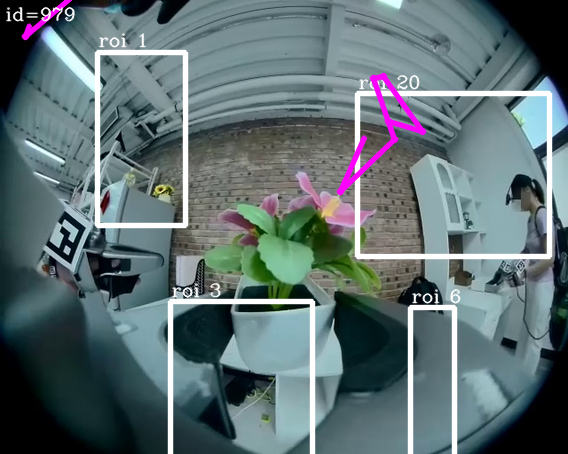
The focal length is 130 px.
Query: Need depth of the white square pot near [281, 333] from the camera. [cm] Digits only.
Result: 6.3
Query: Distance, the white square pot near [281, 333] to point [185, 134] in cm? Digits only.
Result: 218.6
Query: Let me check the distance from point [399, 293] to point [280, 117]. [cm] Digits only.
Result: 207.7
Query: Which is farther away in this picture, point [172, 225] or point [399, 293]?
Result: point [172, 225]
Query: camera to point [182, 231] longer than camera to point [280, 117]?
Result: no
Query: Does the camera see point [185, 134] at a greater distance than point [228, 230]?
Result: yes
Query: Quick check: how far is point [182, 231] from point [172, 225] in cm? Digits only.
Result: 10.8
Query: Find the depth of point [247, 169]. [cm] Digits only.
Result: 112.3
